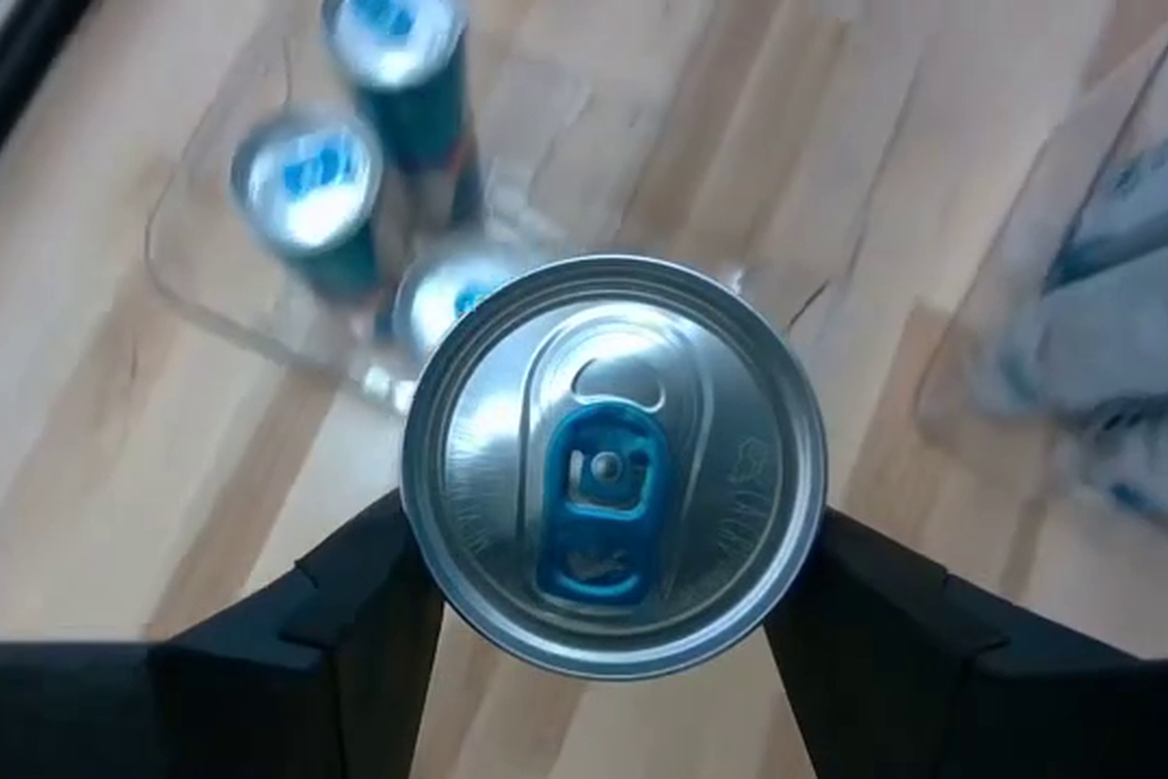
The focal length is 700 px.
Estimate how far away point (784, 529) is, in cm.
8.2
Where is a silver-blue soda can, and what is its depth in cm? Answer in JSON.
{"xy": [323, 208], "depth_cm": 23.1}
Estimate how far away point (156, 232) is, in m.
0.367
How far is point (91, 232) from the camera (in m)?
0.366
